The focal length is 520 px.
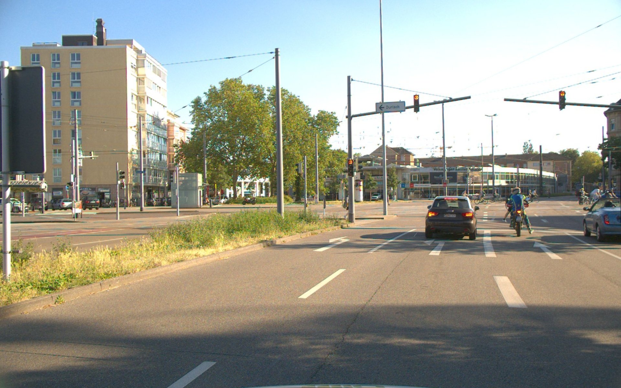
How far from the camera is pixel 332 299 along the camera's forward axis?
748 cm

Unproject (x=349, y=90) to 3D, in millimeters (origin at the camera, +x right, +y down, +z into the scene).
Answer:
(1762, -4968, 27201)

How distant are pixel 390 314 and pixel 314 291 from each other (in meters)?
1.73

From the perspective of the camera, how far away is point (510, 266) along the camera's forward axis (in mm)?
11007

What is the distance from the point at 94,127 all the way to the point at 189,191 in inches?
874

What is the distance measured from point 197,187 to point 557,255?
188ft

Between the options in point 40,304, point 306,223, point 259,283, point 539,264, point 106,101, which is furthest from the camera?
point 106,101

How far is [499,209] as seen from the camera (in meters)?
42.3

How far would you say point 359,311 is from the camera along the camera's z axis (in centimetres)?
680

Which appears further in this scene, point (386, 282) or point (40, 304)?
point (386, 282)

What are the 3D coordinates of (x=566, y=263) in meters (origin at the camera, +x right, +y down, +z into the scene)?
(5.53, 1.52, 11.50)

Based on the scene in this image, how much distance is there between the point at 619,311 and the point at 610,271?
3.93 m

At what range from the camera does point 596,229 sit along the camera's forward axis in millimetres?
18444

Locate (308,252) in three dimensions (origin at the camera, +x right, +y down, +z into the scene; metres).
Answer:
(-0.19, 1.48, 13.21)

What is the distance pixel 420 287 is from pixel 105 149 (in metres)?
76.8

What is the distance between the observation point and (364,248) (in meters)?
14.2

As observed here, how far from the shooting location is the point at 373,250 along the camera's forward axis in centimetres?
1369

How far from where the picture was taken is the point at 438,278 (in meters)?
9.39

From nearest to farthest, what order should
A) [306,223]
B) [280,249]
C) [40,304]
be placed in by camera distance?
[40,304] < [280,249] < [306,223]

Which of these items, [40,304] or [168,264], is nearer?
[40,304]

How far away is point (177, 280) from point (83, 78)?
77.7m

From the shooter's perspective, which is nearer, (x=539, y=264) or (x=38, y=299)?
(x=38, y=299)

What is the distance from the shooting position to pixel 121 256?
38.2ft
